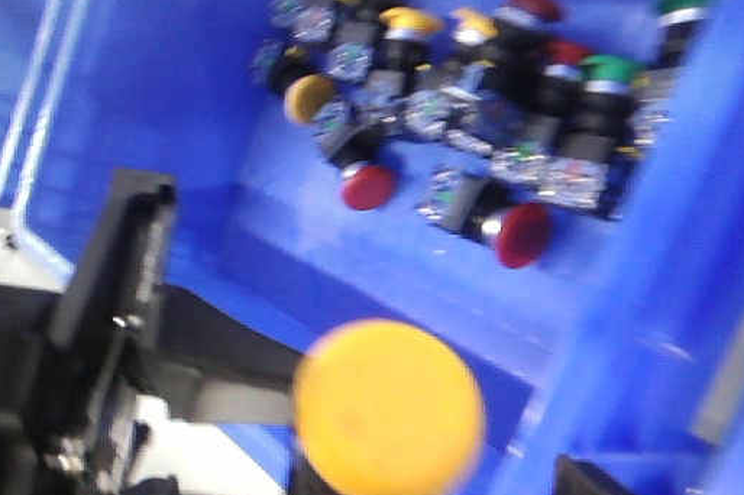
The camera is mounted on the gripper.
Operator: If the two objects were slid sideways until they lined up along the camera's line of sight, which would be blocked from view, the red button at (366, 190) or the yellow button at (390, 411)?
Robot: the red button
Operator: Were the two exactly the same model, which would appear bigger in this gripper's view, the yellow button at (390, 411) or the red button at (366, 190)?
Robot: the yellow button
